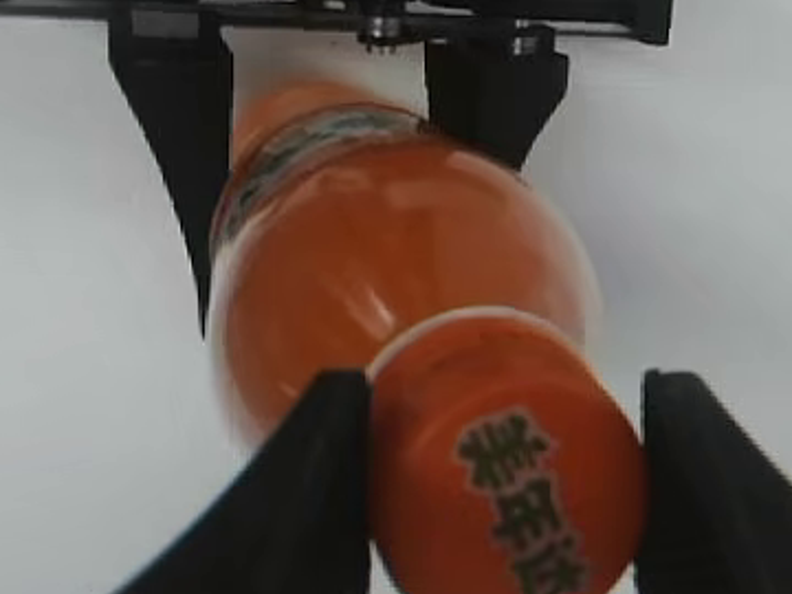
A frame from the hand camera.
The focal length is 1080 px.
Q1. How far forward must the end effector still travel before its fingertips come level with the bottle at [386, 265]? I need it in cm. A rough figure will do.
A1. Around 3 centimetres to go.

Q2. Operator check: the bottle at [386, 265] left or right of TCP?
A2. Left for the bottle at [386, 265].

